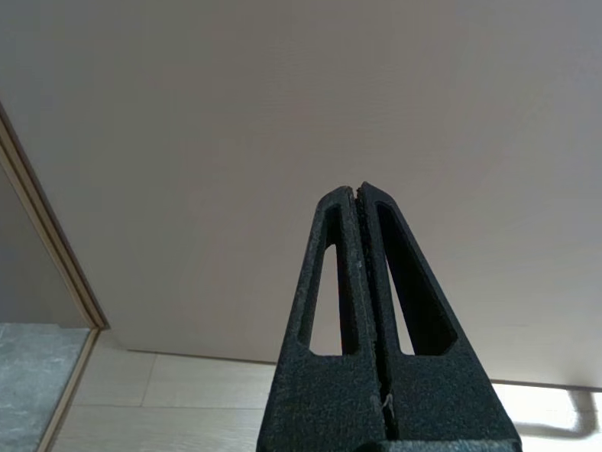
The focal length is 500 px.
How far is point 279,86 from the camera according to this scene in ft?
1.841

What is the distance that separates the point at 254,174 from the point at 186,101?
125 mm

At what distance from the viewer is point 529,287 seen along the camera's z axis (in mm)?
717

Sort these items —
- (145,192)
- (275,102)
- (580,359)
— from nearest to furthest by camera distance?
1. (275,102)
2. (145,192)
3. (580,359)

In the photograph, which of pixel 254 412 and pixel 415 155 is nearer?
pixel 415 155

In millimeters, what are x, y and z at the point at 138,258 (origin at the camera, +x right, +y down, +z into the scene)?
(-255, 52, 786)

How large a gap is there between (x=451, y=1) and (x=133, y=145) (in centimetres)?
41.5

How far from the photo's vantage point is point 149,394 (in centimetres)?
89.6

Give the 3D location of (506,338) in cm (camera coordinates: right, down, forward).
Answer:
(33.4, 18.3, 79.6)

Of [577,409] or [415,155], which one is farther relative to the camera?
[577,409]

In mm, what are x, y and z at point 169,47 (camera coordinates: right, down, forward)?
(-144, -196, 549)

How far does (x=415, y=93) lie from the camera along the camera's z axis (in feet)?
1.787

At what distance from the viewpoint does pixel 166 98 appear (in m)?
0.591

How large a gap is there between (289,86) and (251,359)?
555 millimetres

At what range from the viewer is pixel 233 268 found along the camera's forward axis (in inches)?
30.29

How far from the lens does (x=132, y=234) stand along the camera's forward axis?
2.463 feet

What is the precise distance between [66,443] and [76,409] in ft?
0.204

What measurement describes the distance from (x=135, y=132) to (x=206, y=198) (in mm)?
126

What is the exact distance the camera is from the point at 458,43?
50.3cm

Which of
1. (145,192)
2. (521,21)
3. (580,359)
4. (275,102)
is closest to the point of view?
(521,21)

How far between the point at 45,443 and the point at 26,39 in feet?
2.090

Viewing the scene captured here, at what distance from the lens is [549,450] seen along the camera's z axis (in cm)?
79.0

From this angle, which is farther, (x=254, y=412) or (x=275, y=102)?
(x=254, y=412)
